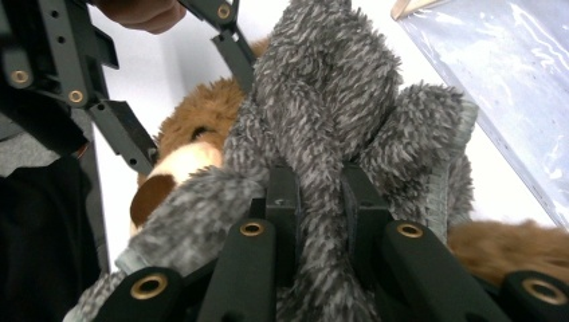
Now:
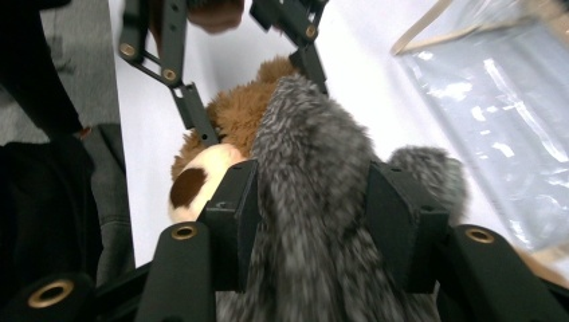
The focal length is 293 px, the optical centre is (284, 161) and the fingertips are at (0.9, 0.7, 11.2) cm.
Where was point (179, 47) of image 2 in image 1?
[77, 62]
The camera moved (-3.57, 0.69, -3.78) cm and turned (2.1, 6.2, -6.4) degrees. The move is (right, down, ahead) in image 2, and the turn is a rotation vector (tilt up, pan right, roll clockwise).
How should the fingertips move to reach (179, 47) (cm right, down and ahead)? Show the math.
Match in image 1: (77, 62)
Lens distortion: small
Without the rotation = (77, 62) rotated by (-2.1, -6.2, 6.4) degrees = (42, 40)
Disparity in x = 42 − 179 = -137 px
Pixels from centre = 42 − 284 = -242 px
Depth = (focal length × move right − pixels from centre × move ahead) ÷ disparity = (293 × (-3.57) − (-242) × (-3.78)) ÷ (-137) = (-1046.01 − 914.76) ÷ (-137) = -1960.77 ÷ (-137) = 14.3 cm
Right of the camera = (x − centre x) × depth ÷ focal length = (179 − 284) × 14.3 ÷ 293 = -5.1 cm
Down from the camera = (y − centre y) × depth ÷ focal length = (47 − 161) × 14.3 ÷ 293 = -5.6 cm
Offset = (right, down, depth) − fingertips = (-5.1, -5.6, 14.3) − (0.9, 0.7, 11.2) = (-6.0, -6.3, 3.1) cm
Would the fingertips close on that exact spot? no
